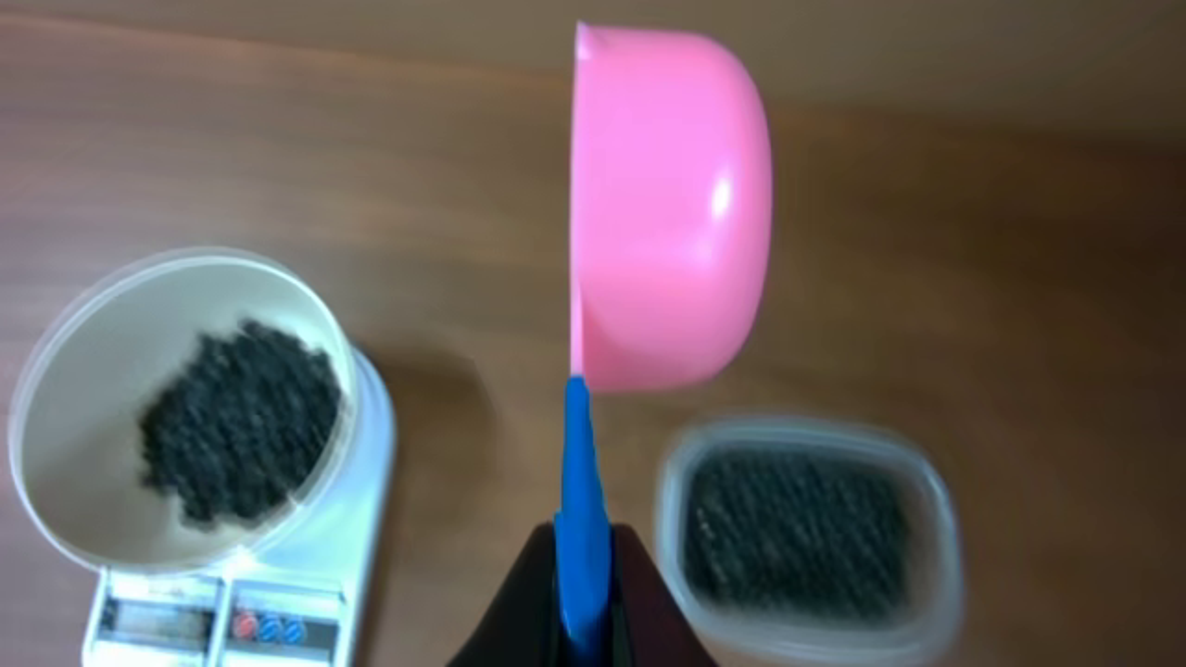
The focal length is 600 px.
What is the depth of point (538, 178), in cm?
46.9
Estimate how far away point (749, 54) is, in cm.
46.2
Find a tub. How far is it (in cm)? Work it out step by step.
Position in the image: (938, 536)
Endpoints: (656, 541), (958, 541)
Span in the image = 958 - 656 = 302 px
True span ~ 16.7 cm
Depth = focal length * true span / span in the image = 600 * 16.7 / 302 = 33.2 cm
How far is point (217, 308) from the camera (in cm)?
36.3
